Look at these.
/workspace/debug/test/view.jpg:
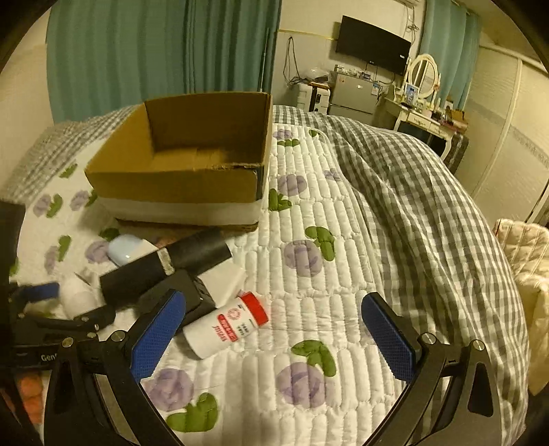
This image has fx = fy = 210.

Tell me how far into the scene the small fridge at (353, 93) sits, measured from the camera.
roughly 55.7 inches
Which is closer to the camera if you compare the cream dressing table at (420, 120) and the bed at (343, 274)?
the bed
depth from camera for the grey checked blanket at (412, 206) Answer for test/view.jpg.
roughly 9.8 inches
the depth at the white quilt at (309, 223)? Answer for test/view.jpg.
roughly 10.5 inches
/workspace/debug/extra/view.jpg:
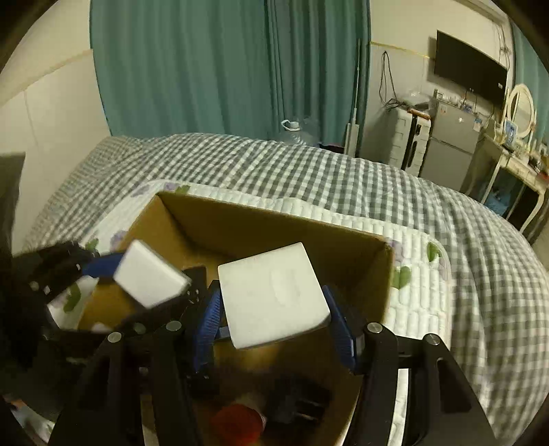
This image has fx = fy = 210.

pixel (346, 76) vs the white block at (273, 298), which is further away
pixel (346, 76)
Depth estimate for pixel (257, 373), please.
roughly 6.7 inches
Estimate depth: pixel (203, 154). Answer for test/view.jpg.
roughly 13.7 inches
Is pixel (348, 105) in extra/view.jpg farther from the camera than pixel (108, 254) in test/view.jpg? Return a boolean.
true
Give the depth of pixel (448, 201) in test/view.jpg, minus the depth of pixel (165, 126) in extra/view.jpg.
-30.6 inches
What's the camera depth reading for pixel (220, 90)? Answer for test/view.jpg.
roughly 71.4 inches
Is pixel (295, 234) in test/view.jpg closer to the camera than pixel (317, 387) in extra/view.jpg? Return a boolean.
false
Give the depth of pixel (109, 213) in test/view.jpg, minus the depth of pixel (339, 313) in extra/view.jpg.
6.7 inches
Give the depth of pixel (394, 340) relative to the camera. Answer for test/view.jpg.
roughly 2.7 inches
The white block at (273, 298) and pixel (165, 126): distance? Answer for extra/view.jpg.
roughly 49.2 inches
